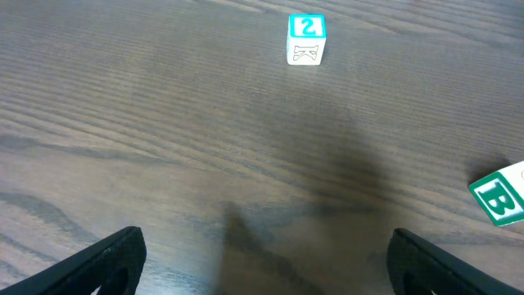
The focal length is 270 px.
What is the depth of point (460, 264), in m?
0.067
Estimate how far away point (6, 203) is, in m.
0.180
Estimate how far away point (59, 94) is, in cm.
22.4
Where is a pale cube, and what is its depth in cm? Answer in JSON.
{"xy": [306, 25], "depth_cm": 21.8}
